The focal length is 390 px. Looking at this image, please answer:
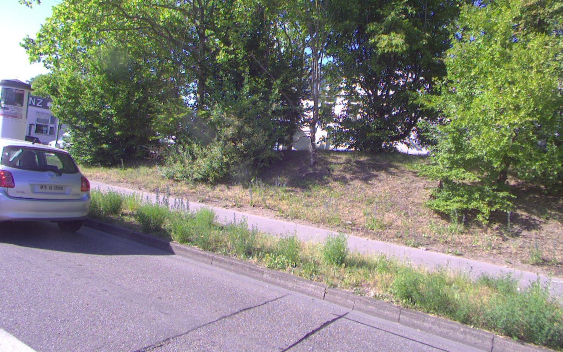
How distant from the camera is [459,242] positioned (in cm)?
883

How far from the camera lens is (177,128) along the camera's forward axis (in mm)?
15069

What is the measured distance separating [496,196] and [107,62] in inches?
656

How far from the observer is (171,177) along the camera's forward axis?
14736mm

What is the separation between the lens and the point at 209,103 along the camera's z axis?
16.2m

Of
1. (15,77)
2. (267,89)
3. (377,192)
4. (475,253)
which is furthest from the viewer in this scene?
(15,77)

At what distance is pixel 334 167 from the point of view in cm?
1401

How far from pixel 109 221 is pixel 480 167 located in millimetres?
9593

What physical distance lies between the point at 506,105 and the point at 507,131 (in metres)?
0.55

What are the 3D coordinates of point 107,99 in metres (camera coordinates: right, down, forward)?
(-7.03, -2.97, 15.97)

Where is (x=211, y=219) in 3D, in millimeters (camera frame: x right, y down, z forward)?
(-1442, 868, 8094)

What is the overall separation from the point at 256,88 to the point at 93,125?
7176 millimetres

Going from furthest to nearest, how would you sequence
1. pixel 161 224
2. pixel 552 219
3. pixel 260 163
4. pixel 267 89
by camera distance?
pixel 267 89, pixel 260 163, pixel 552 219, pixel 161 224

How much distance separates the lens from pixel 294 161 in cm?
1518

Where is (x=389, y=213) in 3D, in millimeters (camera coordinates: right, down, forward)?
(2970, 975, 10694)

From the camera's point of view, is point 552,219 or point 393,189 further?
point 393,189

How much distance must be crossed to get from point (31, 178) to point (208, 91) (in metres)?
11.6

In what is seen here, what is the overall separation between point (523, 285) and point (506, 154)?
517cm

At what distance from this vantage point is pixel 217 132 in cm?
1458

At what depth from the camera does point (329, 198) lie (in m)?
12.0

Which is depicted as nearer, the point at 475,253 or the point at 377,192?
the point at 475,253

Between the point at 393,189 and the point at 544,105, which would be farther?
the point at 393,189

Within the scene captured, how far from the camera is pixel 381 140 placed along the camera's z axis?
15425 millimetres
